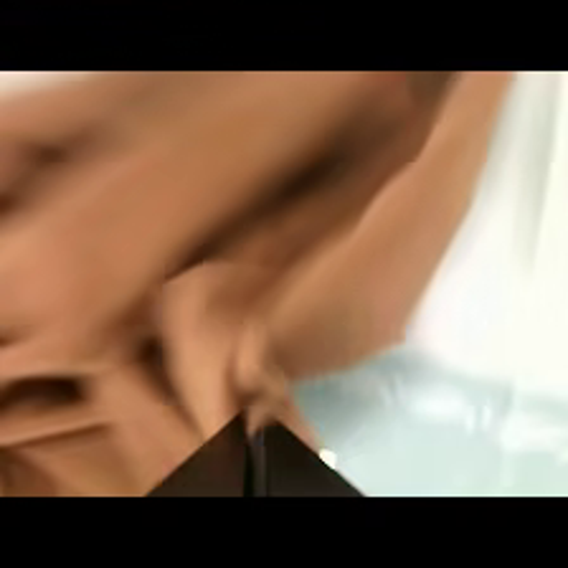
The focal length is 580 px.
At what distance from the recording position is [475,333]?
0.21m

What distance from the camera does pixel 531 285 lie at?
19.1 centimetres

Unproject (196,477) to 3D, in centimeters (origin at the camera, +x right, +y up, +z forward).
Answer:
(-1.2, -3.9, 14.0)

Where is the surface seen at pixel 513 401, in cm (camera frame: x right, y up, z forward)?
(9.6, -3.1, 20.9)

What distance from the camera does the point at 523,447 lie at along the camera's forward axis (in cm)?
21.1

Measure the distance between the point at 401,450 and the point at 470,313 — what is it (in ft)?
0.23

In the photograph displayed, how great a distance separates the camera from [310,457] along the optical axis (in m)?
0.15

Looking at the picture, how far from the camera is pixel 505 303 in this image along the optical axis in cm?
19.8

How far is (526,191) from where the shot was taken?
182mm

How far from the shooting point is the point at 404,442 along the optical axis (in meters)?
0.24

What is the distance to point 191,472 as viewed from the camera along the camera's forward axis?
0.469 ft

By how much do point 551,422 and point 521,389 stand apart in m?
0.01

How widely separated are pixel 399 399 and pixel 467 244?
0.234ft

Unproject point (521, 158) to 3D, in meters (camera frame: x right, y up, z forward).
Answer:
(0.085, 0.049, 0.180)

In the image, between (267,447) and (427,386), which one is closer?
(267,447)

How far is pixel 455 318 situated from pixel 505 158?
0.06m

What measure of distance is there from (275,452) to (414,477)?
0.11 meters

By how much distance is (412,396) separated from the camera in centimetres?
23.4
